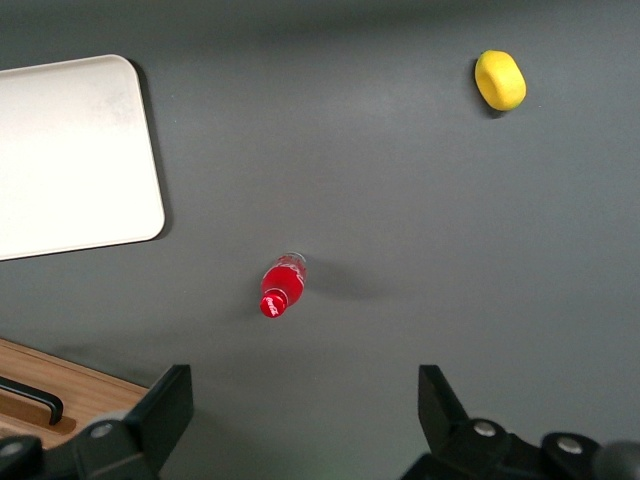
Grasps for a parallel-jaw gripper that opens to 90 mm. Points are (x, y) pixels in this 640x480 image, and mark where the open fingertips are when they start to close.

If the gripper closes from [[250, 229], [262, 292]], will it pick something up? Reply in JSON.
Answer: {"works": false, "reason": "finger_hits_object"}

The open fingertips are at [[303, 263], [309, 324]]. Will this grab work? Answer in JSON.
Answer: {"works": false, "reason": "misses"}

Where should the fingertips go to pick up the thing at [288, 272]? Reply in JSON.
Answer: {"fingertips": [[257, 285], [298, 301]]}

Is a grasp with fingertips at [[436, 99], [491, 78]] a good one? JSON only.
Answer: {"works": false, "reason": "finger_hits_object"}

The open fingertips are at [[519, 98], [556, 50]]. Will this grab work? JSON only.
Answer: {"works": false, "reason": "finger_hits_object"}

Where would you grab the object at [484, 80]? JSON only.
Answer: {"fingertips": [[470, 95], [525, 72]]}

